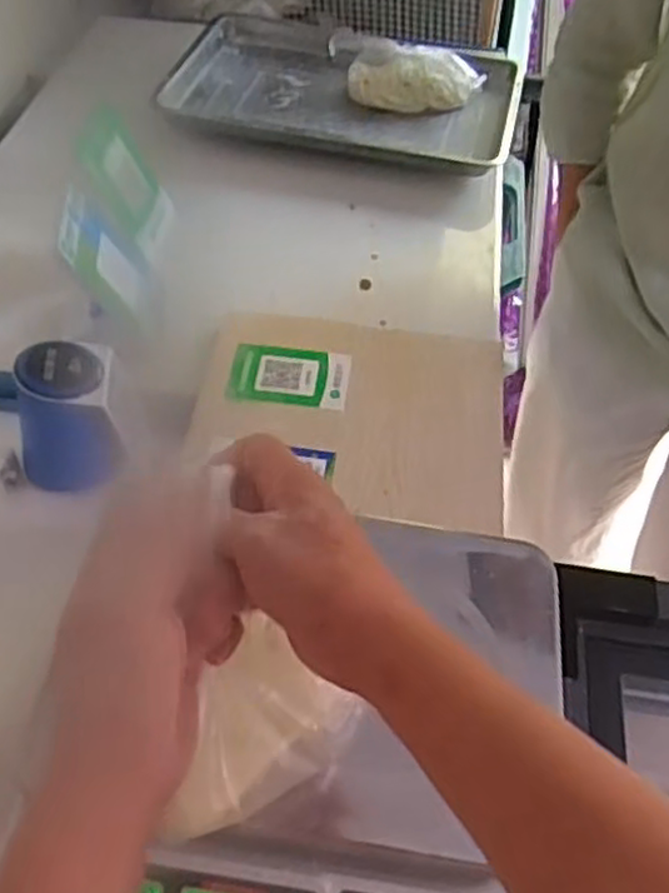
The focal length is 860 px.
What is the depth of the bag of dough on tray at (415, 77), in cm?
125.9
